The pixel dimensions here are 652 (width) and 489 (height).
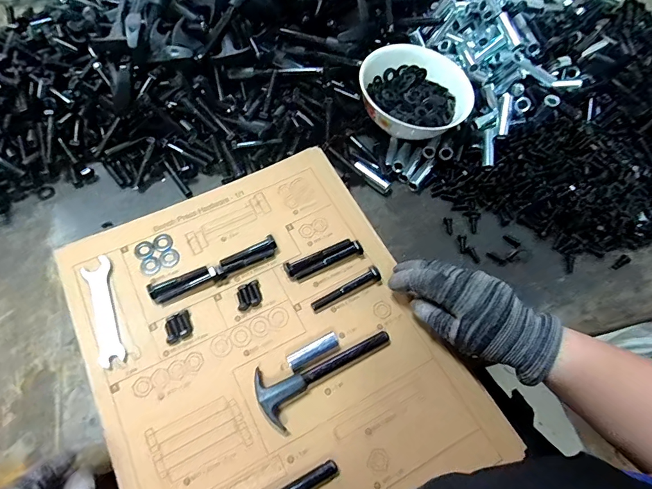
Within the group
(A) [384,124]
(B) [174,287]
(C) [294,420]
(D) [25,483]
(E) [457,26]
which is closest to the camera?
(D) [25,483]

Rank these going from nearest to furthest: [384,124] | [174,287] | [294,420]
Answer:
1. [294,420]
2. [174,287]
3. [384,124]

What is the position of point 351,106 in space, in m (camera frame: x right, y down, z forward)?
(0.032, -0.181, 0.520)

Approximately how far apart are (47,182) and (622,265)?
26.70 inches

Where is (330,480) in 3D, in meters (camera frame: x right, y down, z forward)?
(0.004, 0.195, 0.324)

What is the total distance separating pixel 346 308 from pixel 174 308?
0.17m

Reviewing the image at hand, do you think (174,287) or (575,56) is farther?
(575,56)

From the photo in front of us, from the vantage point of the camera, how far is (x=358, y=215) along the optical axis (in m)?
0.44

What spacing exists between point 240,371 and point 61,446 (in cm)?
17.1

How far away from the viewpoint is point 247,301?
38.1cm

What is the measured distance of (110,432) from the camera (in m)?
0.32

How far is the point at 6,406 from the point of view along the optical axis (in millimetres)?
355

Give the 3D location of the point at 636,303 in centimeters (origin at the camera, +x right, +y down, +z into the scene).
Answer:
(34.2, 6.5, 44.6)

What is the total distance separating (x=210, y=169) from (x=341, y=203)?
0.17m

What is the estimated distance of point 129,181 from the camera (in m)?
0.47

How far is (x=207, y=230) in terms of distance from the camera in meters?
0.42

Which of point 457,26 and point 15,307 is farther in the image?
point 457,26

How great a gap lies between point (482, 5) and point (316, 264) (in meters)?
0.40

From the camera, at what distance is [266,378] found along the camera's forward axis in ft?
1.18

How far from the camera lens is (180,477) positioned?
0.32 m

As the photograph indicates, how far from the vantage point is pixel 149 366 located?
1.163ft

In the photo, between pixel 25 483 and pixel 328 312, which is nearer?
pixel 25 483

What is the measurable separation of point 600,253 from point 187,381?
47.1cm
